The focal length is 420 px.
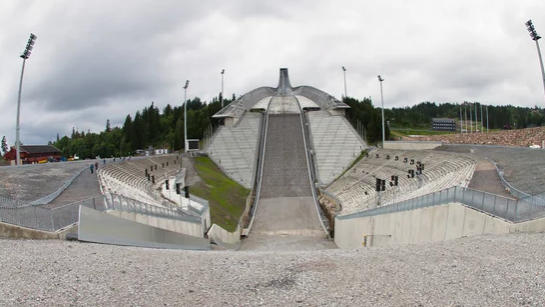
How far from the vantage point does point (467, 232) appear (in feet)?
46.3

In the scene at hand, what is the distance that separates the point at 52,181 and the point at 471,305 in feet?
79.2

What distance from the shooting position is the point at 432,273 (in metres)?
8.35

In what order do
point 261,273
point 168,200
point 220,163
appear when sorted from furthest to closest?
point 220,163, point 168,200, point 261,273

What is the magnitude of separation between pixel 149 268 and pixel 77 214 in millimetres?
5289

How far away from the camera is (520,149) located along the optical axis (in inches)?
1385

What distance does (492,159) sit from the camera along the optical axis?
32.2m

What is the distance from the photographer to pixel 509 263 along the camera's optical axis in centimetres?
873

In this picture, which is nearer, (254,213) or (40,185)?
(40,185)

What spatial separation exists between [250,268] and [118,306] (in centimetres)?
319

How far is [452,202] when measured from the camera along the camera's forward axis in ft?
49.7

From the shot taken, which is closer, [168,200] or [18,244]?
[18,244]

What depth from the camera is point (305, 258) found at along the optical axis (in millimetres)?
10184

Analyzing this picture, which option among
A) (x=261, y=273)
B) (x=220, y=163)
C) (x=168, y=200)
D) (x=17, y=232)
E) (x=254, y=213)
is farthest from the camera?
(x=220, y=163)

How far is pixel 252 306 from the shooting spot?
693cm

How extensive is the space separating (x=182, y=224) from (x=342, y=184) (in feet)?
90.3

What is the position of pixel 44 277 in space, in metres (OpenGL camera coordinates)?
(-4.24, -2.30, -7.81)

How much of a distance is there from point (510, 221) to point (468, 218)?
1783 millimetres

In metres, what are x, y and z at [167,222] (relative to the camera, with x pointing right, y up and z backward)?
(-4.72, -3.09, -18.78)

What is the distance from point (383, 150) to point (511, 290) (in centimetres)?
4712

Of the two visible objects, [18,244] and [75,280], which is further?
[18,244]

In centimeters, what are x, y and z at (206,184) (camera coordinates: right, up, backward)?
(-665, -311, -4198)

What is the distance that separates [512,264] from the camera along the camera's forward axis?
865 centimetres
